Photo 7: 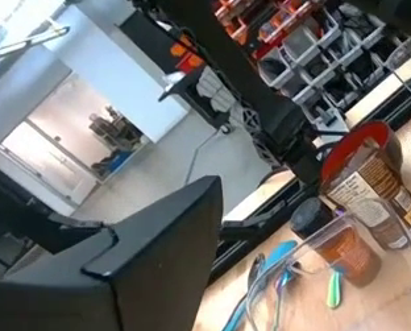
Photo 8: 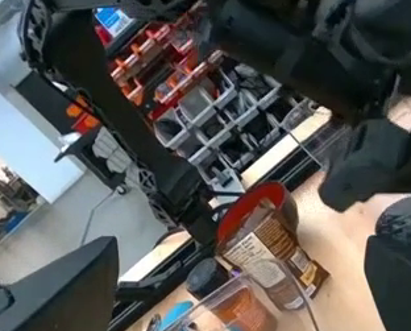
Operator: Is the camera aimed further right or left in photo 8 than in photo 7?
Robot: right
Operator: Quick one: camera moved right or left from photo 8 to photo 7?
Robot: left
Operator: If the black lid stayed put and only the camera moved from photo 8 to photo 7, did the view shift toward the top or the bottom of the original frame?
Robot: the bottom
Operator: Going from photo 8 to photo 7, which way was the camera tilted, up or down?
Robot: down
